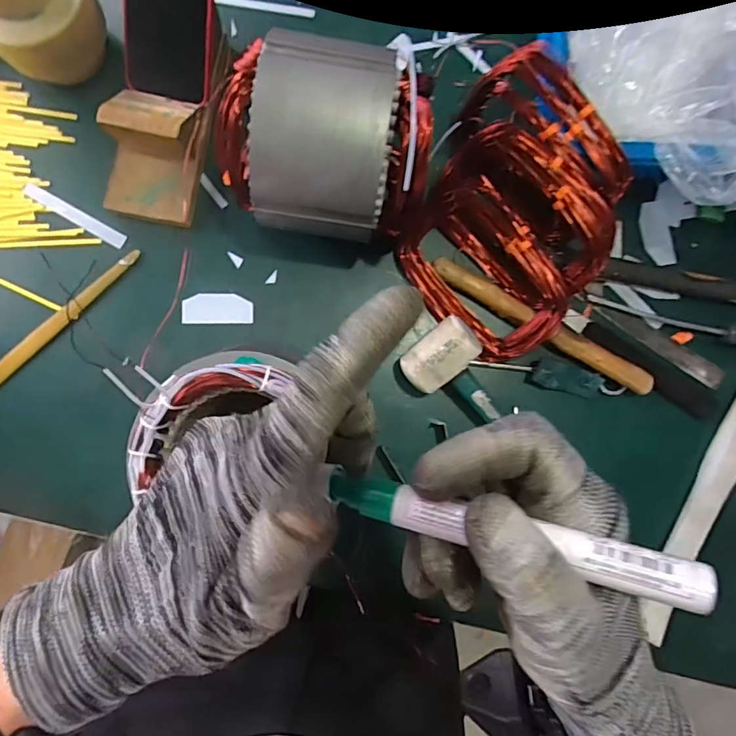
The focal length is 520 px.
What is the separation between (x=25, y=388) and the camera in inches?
20.19

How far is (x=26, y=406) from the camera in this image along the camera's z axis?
51.6 cm

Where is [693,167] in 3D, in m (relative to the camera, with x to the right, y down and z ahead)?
(0.285, -0.176, 0.455)

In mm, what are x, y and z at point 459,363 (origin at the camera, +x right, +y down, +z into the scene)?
(86, -4, 487)

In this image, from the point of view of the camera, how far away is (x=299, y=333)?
547 millimetres

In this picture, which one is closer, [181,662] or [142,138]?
[181,662]

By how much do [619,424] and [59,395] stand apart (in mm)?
575

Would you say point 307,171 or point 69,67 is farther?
point 69,67

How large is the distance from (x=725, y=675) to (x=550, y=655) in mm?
520

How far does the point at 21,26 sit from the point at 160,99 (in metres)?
0.119

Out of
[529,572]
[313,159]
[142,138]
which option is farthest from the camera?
[142,138]

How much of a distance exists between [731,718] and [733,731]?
1.08 inches

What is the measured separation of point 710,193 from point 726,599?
0.402m

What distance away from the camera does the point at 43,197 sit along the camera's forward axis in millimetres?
514

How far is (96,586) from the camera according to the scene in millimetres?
174

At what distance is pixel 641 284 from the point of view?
0.541 metres

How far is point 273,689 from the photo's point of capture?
351 mm

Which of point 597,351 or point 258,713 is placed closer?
point 258,713

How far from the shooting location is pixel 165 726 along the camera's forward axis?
1.084 feet

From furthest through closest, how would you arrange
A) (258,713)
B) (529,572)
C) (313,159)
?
(313,159), (258,713), (529,572)

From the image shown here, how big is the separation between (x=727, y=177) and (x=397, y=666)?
1.584 feet

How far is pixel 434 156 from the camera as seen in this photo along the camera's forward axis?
526mm

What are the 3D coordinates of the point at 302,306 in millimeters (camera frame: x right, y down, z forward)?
(-68, -64, 543)
